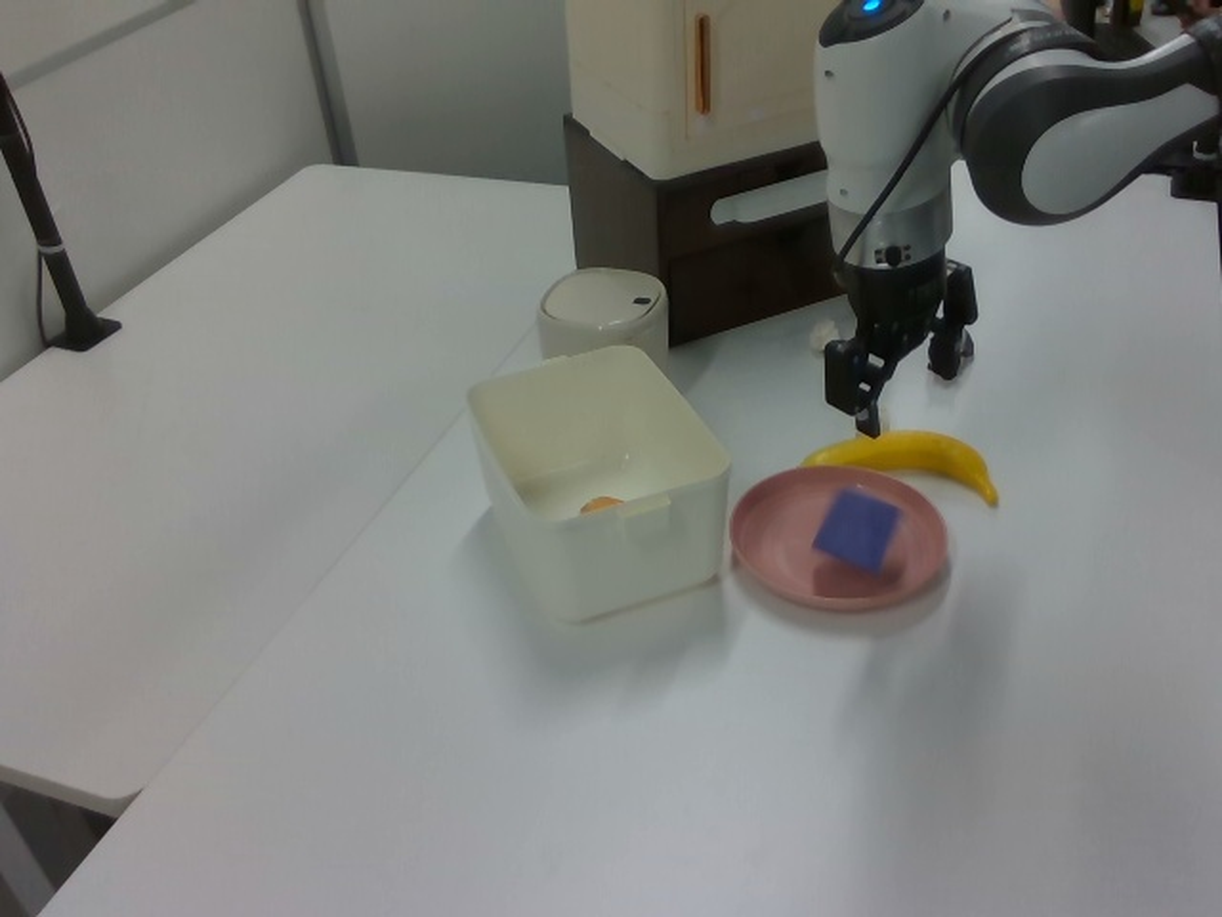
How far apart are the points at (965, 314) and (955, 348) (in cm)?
3.5
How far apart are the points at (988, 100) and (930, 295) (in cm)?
18.1
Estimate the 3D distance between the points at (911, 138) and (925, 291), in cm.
13.3
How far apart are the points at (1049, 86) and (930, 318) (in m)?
0.254
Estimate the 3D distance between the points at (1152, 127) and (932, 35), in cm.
14.5
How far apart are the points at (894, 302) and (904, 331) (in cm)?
4.4
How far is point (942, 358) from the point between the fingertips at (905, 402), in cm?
4.8
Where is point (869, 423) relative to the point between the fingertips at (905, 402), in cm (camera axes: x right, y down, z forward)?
-3.7, 1.9, -3.1
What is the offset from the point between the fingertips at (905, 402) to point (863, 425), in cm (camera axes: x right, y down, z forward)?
-4.3, 2.0, -3.4
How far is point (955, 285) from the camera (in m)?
0.933
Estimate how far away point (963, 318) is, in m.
0.955
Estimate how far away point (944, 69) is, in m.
0.758
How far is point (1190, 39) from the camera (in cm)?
68.0
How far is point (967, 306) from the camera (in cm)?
94.6
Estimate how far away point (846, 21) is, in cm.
74.3
